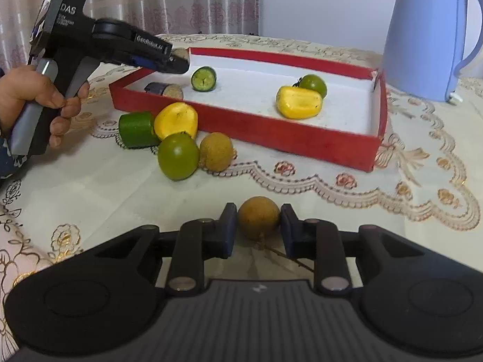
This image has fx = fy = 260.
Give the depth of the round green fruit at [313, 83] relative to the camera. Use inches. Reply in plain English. The distance from the camera to the round green fruit at [313, 83] is 11.8 inches.
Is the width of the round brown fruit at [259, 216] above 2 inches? no
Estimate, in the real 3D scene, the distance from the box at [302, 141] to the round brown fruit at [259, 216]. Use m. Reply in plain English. The distance of the box at [302, 141] from the round brown fruit at [259, 216] is about 0.100 metres.
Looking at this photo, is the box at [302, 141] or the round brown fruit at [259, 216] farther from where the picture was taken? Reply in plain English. Of the pair the box at [302, 141] and the round brown fruit at [259, 216], the one farther out is the box.
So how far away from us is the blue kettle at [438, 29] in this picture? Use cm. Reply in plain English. From where the picture was taken, the blue kettle at [438, 29] is about 30.8 centimetres away.
